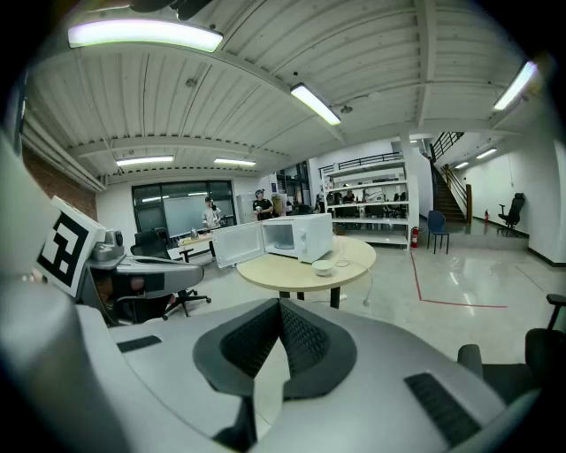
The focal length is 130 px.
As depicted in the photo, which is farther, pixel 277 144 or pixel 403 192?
pixel 277 144

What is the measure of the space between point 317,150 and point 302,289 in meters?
4.333

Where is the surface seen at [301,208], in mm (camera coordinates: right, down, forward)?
(295, -356, 1939)

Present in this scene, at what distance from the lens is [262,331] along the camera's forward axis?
0.080 meters

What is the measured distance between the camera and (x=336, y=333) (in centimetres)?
5.4

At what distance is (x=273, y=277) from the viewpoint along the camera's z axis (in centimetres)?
64.5

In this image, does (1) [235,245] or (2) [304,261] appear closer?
(2) [304,261]

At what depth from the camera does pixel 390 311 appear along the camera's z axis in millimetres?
1031

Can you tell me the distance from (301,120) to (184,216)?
4439 mm

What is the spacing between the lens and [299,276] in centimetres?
61.8

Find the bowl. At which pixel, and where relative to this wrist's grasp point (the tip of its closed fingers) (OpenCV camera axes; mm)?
(324, 267), offset (200, 105, 470)

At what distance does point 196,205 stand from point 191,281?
510.7 cm

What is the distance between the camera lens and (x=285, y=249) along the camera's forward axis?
2.968 feet

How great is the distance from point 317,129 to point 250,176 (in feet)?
11.156

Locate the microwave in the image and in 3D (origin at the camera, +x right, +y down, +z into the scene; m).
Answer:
(295, 235), at (0.083, 0.018, 0.748)

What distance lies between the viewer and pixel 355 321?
61 mm

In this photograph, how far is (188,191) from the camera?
402.5cm

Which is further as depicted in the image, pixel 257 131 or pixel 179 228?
pixel 179 228

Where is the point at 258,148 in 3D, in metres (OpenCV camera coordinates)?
(-0.642, -2.421, 3.441)
